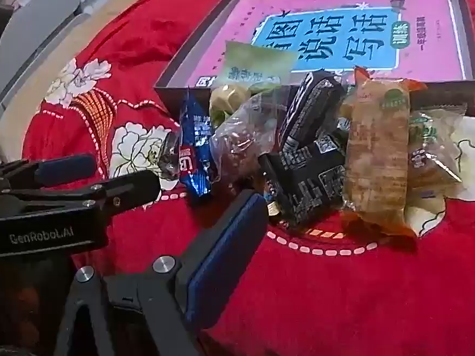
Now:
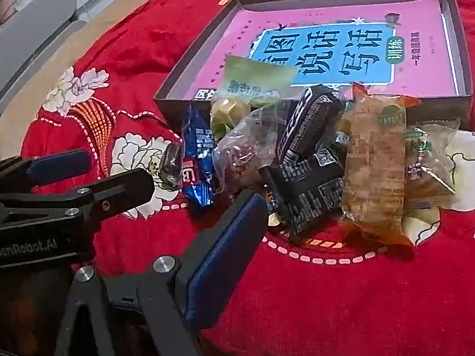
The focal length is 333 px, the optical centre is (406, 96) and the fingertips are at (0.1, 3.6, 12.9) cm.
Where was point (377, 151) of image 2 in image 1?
[380, 137]
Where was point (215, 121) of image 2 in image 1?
[214, 109]
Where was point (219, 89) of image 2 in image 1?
[219, 76]
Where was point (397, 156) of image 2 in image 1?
[400, 143]
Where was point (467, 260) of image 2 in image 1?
[473, 253]
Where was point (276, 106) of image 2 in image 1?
[275, 92]
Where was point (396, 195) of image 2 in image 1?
[399, 184]
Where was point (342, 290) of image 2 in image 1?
[343, 282]
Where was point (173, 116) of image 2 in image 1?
[173, 104]
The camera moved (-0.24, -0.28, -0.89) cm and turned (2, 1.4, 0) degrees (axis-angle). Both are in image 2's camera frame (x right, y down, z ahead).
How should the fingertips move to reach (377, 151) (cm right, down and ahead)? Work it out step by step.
Match in image 1: (380, 137)
Lens distortion: small
Without the rotation = (380, 137) rotated by (-2, -1.4, 0) degrees = (372, 149)
Parallax in x = 372 - 377 = -5 px, too small to triangulate
Estimated depth ~ 19.2 cm
Right of the camera = (x - centre x) * depth / focal length = (377 - 406) * 19.2 / 333 = -1.7 cm
Down from the camera = (y - centre y) * depth / focal length = (151 - 96) * 19.2 / 333 = 3.2 cm
From the fingertips = (right, down, depth) - fingertips = (-1.7, 3.2, 19.2) - (0.1, 3.6, 12.9) = (-1.8, -0.4, 6.3) cm
Would the fingertips close on that exact spot? no
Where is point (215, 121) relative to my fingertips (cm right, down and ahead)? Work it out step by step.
Match in image 1: (214, 109)
Lens distortion: large, but it has little effect on this depth
Without the rotation = (214, 109) rotated by (-2, -1.4, 0) degrees = (203, 121)
Parallax in x = 203 - 215 = -12 px
Pixels from centre = 203 - 406 = -203 px
Depth = (focal length * move right - pixels from centre * move ahead) / parallax = (333 * (-0.24) - (-203) * (-0.89)) / (-12) = (-79.92 - 180.67) / (-12) = -260.59 / (-12) = 21.7 cm
Right of the camera ~ -14.2 cm
Down from the camera ~ 1.9 cm
From the fingertips = (right, down, depth) - fingertips = (-14.2, 1.9, 21.7) - (0.1, 3.6, 12.9) = (-14.3, -1.7, 8.8) cm
Would the fingertips close on that exact spot? no
